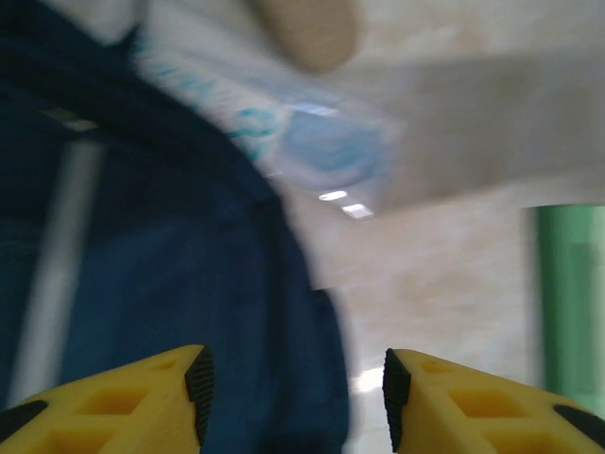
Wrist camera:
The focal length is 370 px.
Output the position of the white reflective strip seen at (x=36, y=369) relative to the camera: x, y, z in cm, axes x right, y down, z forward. (-14.4, 7.7, 20.4)
